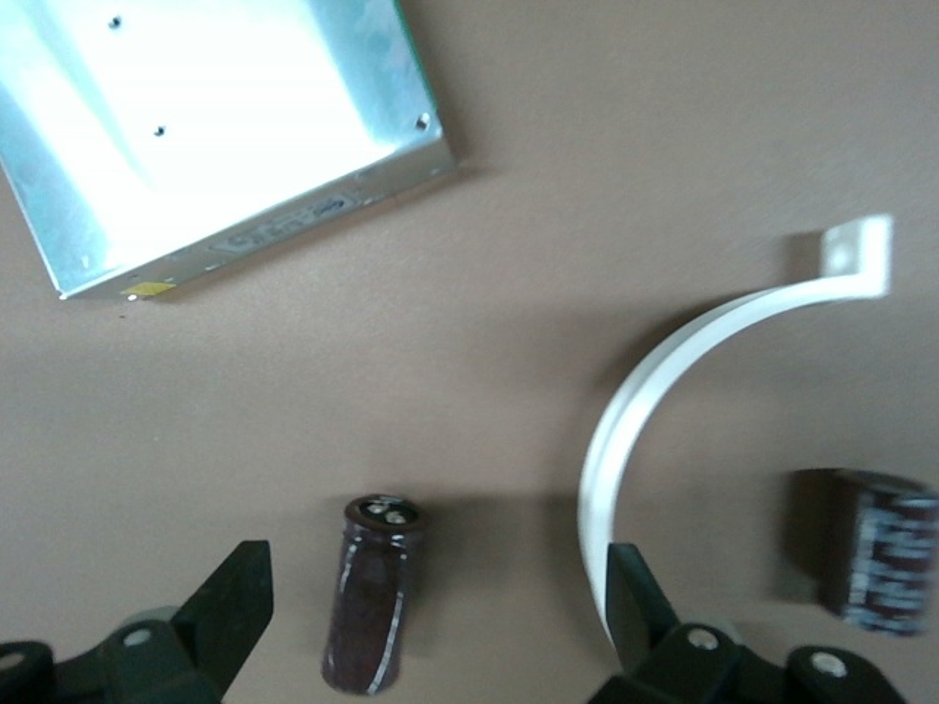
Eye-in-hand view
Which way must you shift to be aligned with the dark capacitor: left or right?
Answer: Left.
